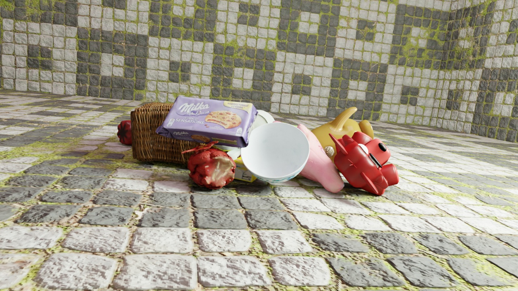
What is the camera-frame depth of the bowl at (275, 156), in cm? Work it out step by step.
Edges: (241, 152), (309, 152)
Physical span across the line of sight ~ 14.7 cm
Apparent span = 309 - 241 = 68 px
Focal length ~ 370 px
Distance = focal length * physical span / apparent span = 370 * 14.7 / 68 = 80.0 cm
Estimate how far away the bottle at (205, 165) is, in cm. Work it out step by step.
Edges: (189, 176), (234, 161)
Physical span across the line of sight ~ 9.6 cm
Apparent span = sqrt((234 - 189)**2 + (176 - 161)**2) = 47 px
Distance = focal length * physical span / apparent span = 370 * 9.6 / 47 = 75.6 cm
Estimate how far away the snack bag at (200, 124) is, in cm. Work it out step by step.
Edges: (166, 115), (250, 126)
Physical span across the line of sight ~ 18.1 cm
Apparent span = sqrt((250 - 166)**2 + (126 - 115)**2) = 85 px
Distance = focal length * physical span / apparent span = 370 * 18.1 / 85 = 78.8 cm
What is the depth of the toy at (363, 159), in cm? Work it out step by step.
Edges: (330, 133), (374, 194)
Physical span across the line of sight ~ 16.5 cm
Apparent span = sqrt((374 - 330)**2 + (194 - 133)**2) = 75 px
Distance = focal length * physical span / apparent span = 370 * 16.5 / 75 = 81.4 cm
